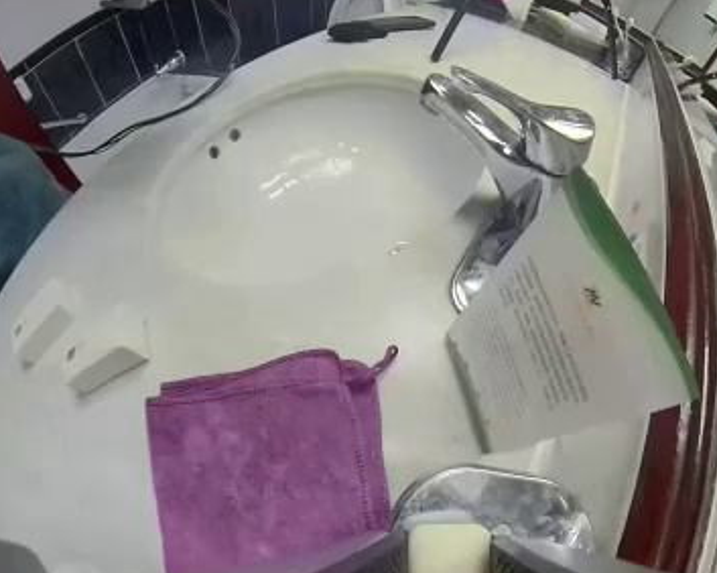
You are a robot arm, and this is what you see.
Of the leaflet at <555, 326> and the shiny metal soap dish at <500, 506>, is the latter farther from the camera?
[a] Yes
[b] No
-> b
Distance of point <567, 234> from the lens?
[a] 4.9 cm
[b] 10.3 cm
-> b
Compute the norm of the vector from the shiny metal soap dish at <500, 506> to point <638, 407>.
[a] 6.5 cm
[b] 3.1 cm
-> a
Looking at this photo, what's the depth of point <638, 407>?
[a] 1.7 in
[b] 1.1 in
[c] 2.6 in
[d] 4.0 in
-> c
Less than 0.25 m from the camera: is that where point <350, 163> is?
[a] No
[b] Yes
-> a
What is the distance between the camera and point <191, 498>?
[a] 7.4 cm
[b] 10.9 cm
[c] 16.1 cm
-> c
